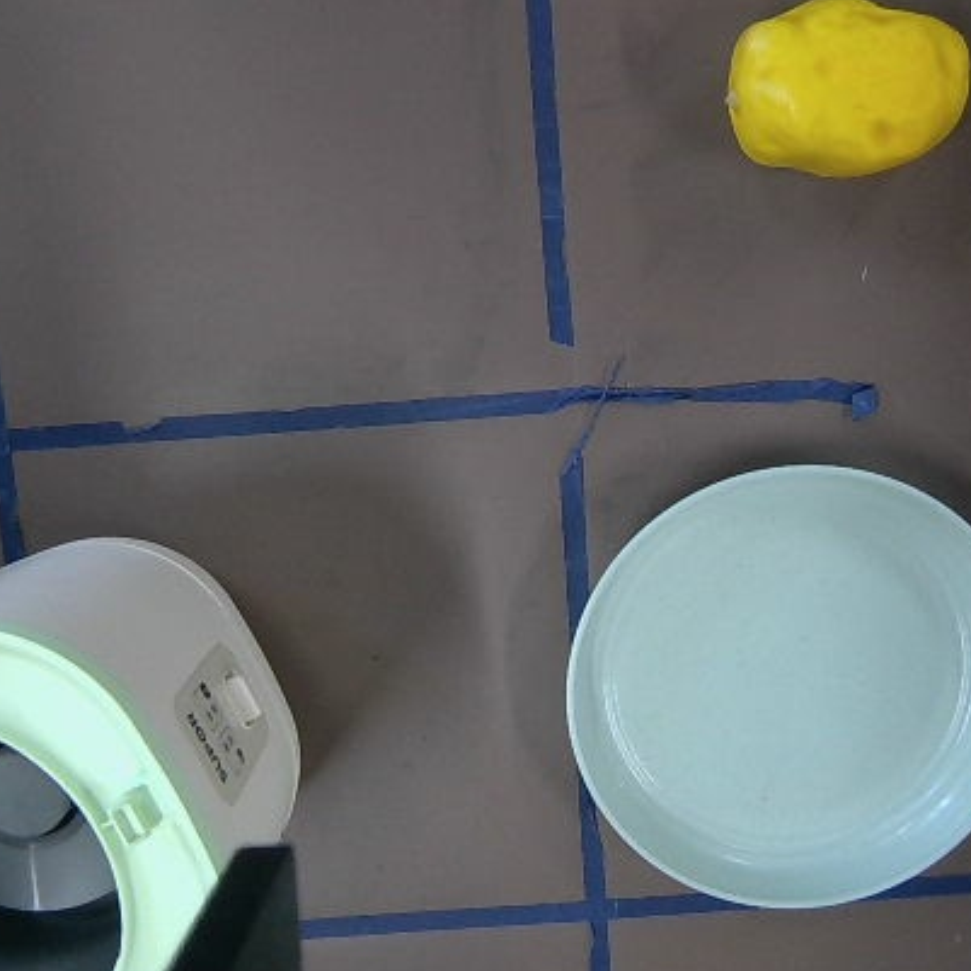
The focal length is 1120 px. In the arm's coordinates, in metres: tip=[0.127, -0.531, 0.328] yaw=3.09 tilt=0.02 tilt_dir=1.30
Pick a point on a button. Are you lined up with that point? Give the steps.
Button: at (243, 710)
Where the gripper would land: (581, 505)
Gap right in the picture ≈ -0.129 m
Gap up in the picture ≈ -0.063 m
Picture right, in the arm's axes = (cos(yaw), sin(yaw)) = (cos(3.09), sin(3.09)) = (-0.999, 0.052)
Picture up, in the arm's axes = (-sin(yaw), cos(yaw)) = (-0.052, -0.999)
Move = gap right × picture right + gap up × picture up = -0.129 × (-0.999, 0.052) + (-0.063) × (-0.052, -0.999) = (0.132, 0.056) m
Target = tip + move = (0.127, -0.531) + (0.132, 0.056) = (0.259, -0.475) m
Length of the move = √(0.132² + 0.056²) = 0.143 m
Lined up (within 0.02 m)? 0.143 ≥ 0.02, so no
